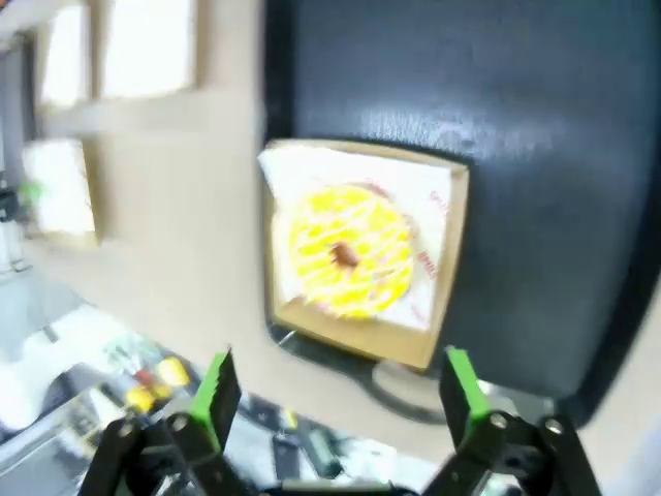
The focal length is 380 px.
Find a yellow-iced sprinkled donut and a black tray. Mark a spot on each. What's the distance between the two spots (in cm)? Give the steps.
Yellow-iced sprinkled donut: pixel (349, 238), depth ≈ 24.7 cm
Black tray: pixel (538, 90), depth ≈ 19.1 cm
Gap across the image ≈ 14.7 cm
Depth gap = 24.7 - 19.1 = 5.6 cm
Straight-line distance = sqrt(gap across the image^2 + depth gap^2) = sqrt(14.7^2 + 5.6^2) = 15.7 cm
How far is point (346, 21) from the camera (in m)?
0.225
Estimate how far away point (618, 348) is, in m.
0.201
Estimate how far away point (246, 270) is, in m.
0.356
